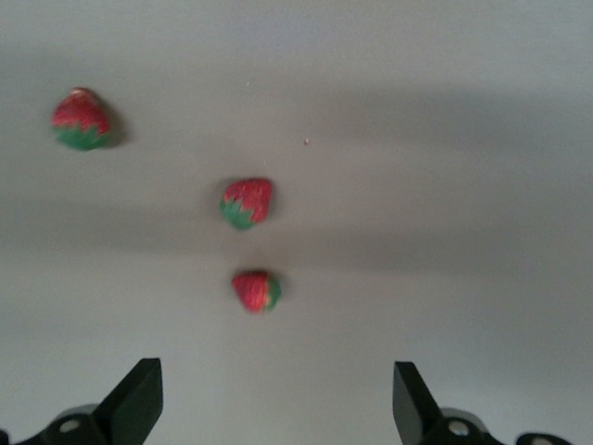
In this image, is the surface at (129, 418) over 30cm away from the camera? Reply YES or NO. NO
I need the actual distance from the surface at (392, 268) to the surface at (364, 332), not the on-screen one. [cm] 7cm
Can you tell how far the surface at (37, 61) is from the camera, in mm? 242mm
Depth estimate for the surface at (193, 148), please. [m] 0.27m
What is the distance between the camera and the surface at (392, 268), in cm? 31cm
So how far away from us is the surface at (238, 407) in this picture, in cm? 38cm
